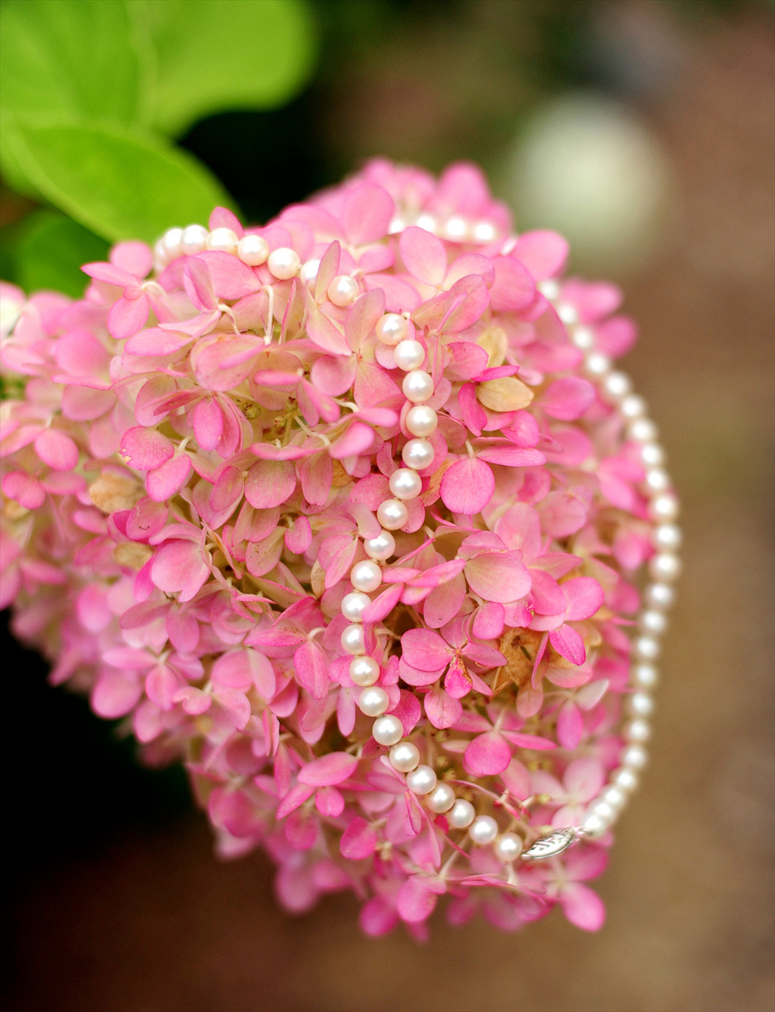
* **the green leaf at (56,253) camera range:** 13.0 inches
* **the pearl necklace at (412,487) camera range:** 10.5 inches
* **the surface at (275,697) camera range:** 10.9 inches
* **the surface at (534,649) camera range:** 11.0 inches
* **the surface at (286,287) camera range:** 10.6 inches
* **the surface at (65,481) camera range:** 11.2 inches
